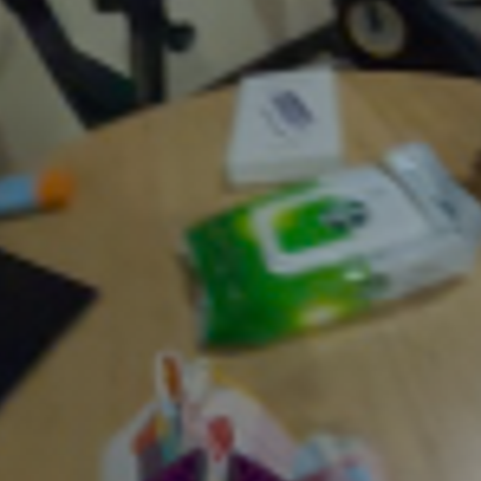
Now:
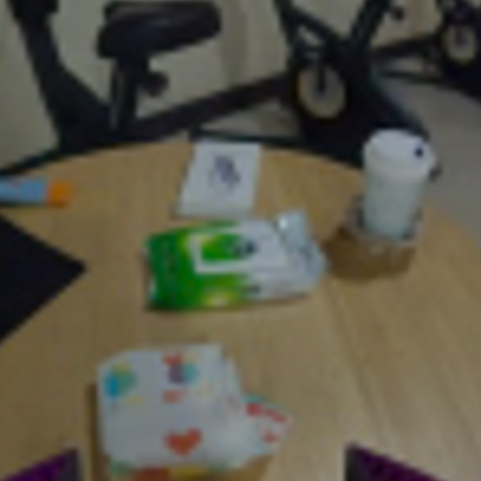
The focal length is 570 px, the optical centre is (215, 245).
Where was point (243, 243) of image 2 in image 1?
[344, 210]
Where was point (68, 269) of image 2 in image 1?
[71, 302]
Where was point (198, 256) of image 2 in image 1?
[273, 246]
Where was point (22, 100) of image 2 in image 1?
[47, 103]
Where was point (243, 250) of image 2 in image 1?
[346, 221]
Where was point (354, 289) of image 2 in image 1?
out of view
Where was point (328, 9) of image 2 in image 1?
out of view
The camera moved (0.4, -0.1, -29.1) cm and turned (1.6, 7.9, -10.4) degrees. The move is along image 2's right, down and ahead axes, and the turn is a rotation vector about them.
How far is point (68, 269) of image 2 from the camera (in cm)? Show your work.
Match in image 1: (71, 302)
Lens distortion: small
Corrected for the turn = (71, 302) rotated by (-1.6, -7.9, 10.4) degrees = (-26, 285)
Shift in x = -26 − 68 = -94 px
Pixels from centre = -26 − 215 = -241 px
Depth = (focal length × move right − pixels from centre × move ahead) ÷ shift = (570 × 0.4 − (-241) × (-29.1)) ÷ (-94) = (228 − 7013.1) ÷ (-94) = -6785.1 ÷ (-94) = 72.2 cm
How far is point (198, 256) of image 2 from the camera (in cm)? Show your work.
Match in image 1: (273, 246)
Lens distortion: small
Corrected for the turn = (273, 246) rotated by (-1.6, -7.9, 10.4) degrees = (192, 265)
Shift in y = 265 − 256 = 9 px, too small to triangulate
Estimated depth ≈ 70.0 cm
